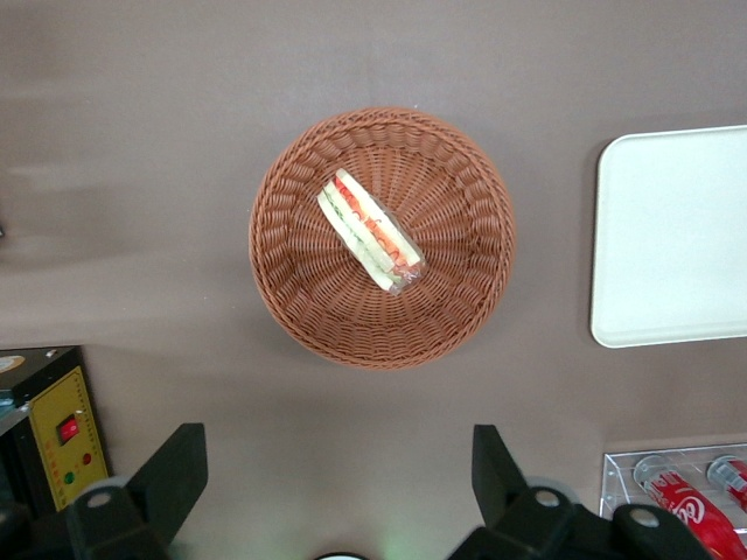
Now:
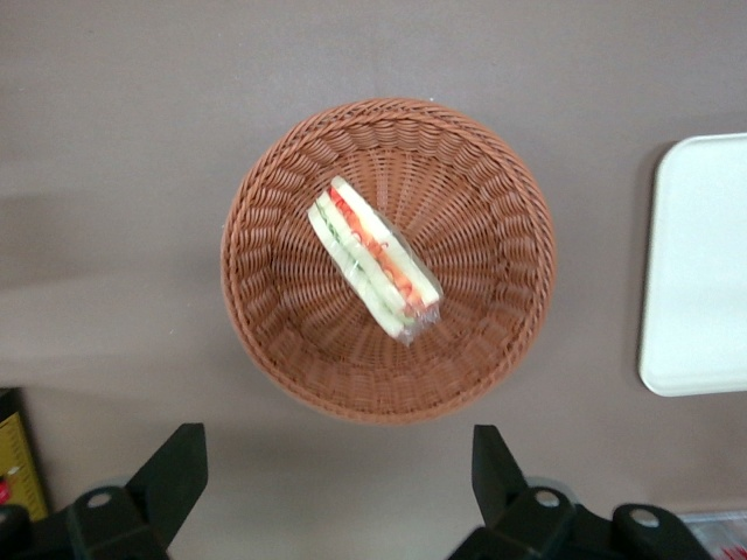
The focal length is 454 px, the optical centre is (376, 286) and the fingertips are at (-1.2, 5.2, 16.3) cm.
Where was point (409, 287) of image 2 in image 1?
[397, 252]
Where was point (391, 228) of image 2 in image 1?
[384, 208]
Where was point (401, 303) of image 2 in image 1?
[391, 264]
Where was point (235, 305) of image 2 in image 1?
[260, 272]
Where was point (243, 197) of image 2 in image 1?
[267, 186]
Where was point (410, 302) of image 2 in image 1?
[398, 264]
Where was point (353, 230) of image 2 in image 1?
[353, 210]
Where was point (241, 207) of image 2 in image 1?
[265, 193]
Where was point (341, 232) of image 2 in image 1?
[344, 212]
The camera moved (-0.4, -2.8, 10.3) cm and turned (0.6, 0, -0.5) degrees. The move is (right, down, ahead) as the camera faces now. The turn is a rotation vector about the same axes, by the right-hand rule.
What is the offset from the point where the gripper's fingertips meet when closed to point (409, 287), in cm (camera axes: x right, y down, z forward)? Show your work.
In image 1: (397, 252)
Lens distortion: small
Corrected for the turn = (397, 252) rotated by (-0.6, 0, 0.5) degrees = (397, 257)
Disparity in y = 257 − 287 = -30 px
Pixels from centre = 257 − 286 = -29 px
Depth = (focal length × move down − pixels from centre × move ahead) ÷ disparity = (454 × (-2.8) − (-29) × 10.3) ÷ (-30) = (-1271.2 − (-298.7)) ÷ (-30) = -972.5 ÷ (-30) = 32.4 cm
Right of the camera = (x − centre x) × depth ÷ focal length = (409 − 376) × 32.4 ÷ 454 = 2.4 cm
Down from the camera = (y − centre y) × depth ÷ focal length = (287 − 286) × 32.4 ÷ 454 = 0.1 cm
From the fingertips = (right, down, depth) − fingertips = (2.4, 0.1, 32.4) − (-1.2, 5.2, 16.3) = (3.6, -5.1, 16.1) cm
Between the fingers? no
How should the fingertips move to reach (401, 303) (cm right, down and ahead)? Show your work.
In image 1: (391, 264)
Lens distortion: small
Corrected for the turn = (391, 264) rotated by (-0.6, 0, 0.5) degrees = (391, 269)
Disparity in y = 269 − 303 = -34 px
Pixels from centre = 269 − 286 = -17 px
Depth = (focal length × move down − pixels from centre × move ahead) ÷ disparity = (454 × (-2.8) − (-17) × 10.3) ÷ (-34) = (-1271.2 − (-175.1)) ÷ (-34) = -1096.1 ÷ (-34) = 32.2 cm
Right of the camera = (x − centre x) × depth ÷ focal length = (401 − 376) × 32.2 ÷ 454 = 1.8 cm
Down from the camera = (y − centre y) × depth ÷ focal length = (303 − 286) × 32.2 ÷ 454 = 1.2 cm
From the fingertips = (right, down, depth) − fingertips = (1.8, 1.2, 32.2) − (-1.2, 5.2, 16.3) = (3.0, -4.0, 15.9) cm
Between the fingers? no
